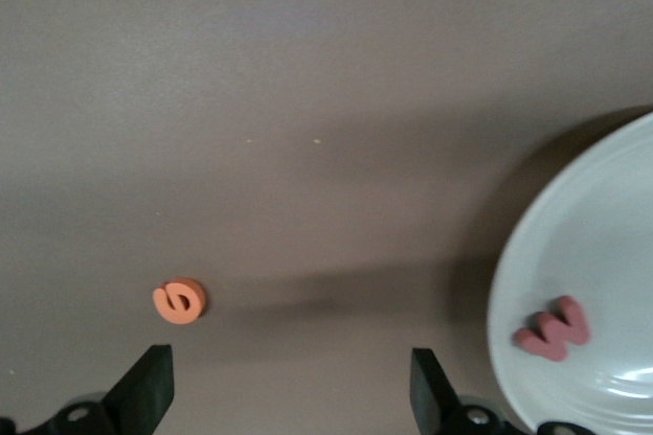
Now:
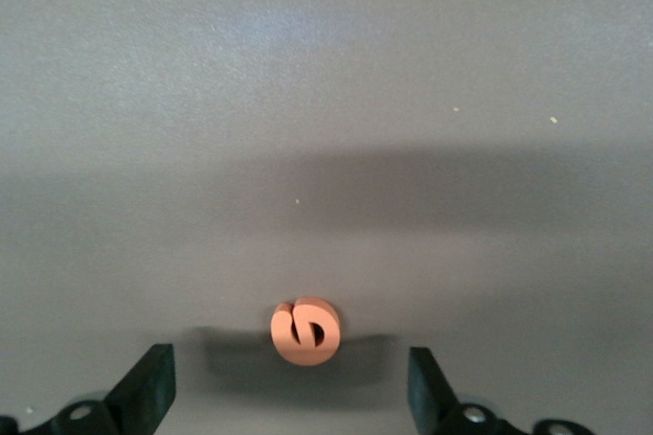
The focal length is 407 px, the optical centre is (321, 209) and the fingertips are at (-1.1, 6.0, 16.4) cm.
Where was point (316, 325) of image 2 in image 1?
[183, 296]
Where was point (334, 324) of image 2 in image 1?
[195, 295]
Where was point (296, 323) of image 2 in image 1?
[169, 296]
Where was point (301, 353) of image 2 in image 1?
[177, 316]
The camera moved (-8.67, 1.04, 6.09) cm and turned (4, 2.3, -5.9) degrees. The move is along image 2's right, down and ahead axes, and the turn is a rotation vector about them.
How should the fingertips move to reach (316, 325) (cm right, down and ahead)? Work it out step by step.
Match in image 1: (183, 296)
Lens distortion: small
Without the rotation = (183, 296) rotated by (-4, -2.3, 5.9) degrees = (152, 312)
Disparity in x = 152 - 316 = -164 px
Pixels from centre = 152 - 321 = -169 px
Depth = (focal length · move right - pixels from centre · move ahead) / disparity = (407 · (-8.67) - (-169) · 6.09) / (-164) = (-3528.69 - (-1029.21)) / (-164) = -2499.48 / (-164) = 15.2 cm
Right of the camera = (x - centre x) · depth / focal length = (316 - 321) · 15.2 / 407 = -0.2 cm
Down from the camera = (y - centre y) · depth / focal length = (325 - 209) · 15.2 / 407 = 4.3 cm
From the fingertips = (right, down, depth) - fingertips = (-0.2, 4.3, 15.2) - (-1.1, 6.0, 16.4) = (0.9, -1.7, -1.2) cm
Between the fingers? maybe
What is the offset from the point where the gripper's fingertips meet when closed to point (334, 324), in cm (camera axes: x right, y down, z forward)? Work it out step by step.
Match in image 1: (195, 295)
Lens distortion: small
Without the rotation = (195, 295) rotated by (-4, -2.3, 5.9) degrees = (165, 312)
Disparity in x = 165 - 334 = -169 px
Pixels from centre = 165 - 321 = -156 px
Depth = (focal length · move right - pixels from centre · move ahead) / disparity = (407 · (-8.67) - (-156) · 6.09) / (-169) = (-3528.69 - (-950.04)) / (-169) = -2578.65 / (-169) = 15.3 cm
Right of the camera = (x - centre x) · depth / focal length = (334 - 321) · 15.3 / 407 = 0.5 cm
Down from the camera = (y - centre y) · depth / focal length = (324 - 209) · 15.3 / 407 = 4.3 cm
From the fingertips = (right, down, depth) - fingertips = (0.5, 4.3, 15.3) - (-1.1, 6.0, 16.4) = (1.6, -1.7, -1.1) cm
Between the fingers? maybe
